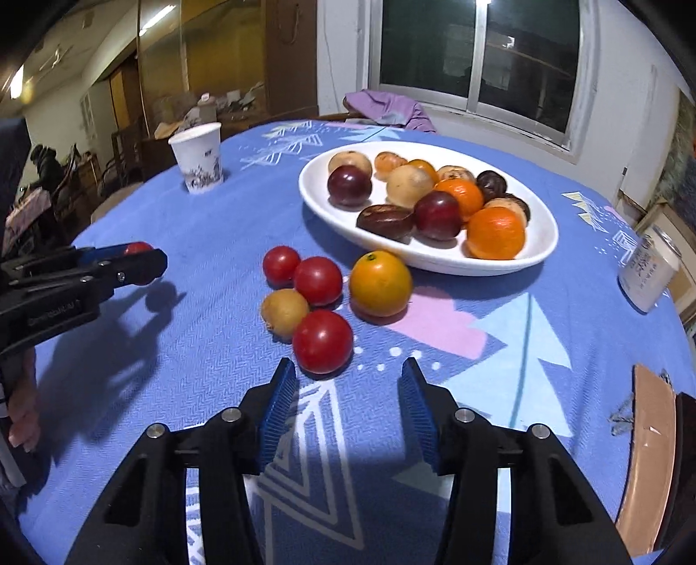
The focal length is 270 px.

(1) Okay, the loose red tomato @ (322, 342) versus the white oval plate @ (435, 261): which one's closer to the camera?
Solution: loose red tomato
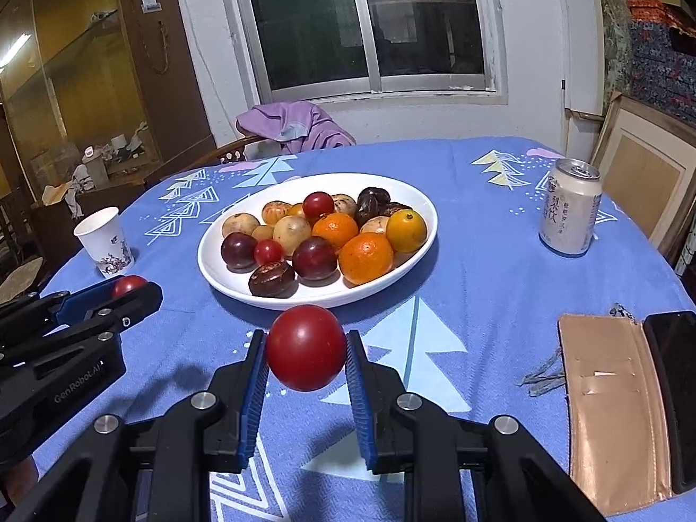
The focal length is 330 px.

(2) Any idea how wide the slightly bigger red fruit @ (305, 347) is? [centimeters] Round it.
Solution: 3
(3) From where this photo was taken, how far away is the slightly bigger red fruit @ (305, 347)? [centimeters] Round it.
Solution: 11
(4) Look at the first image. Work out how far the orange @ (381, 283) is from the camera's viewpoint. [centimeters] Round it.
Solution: 14
